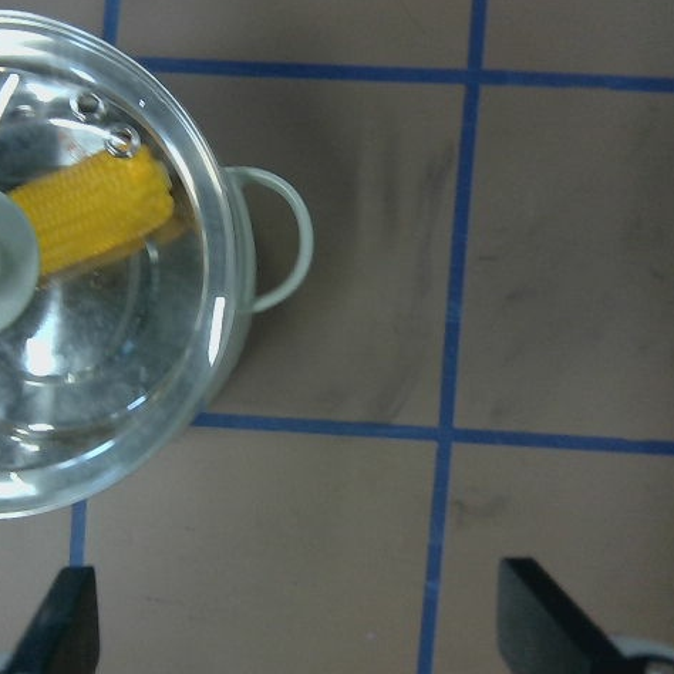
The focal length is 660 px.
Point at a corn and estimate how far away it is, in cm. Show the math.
Pixel: (93, 208)
Opposite edges: (78, 162), (115, 250)
Size in pixels = √((115 − 78)² + (250 − 162)²) = 95 px
Physical size ≈ 5.1 cm
Distance = focal length × physical size ÷ size in pixels = 660 × 5.1 ÷ 95 = 35.4 cm
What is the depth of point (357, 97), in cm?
42.9
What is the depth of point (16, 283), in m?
0.277
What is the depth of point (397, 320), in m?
0.434
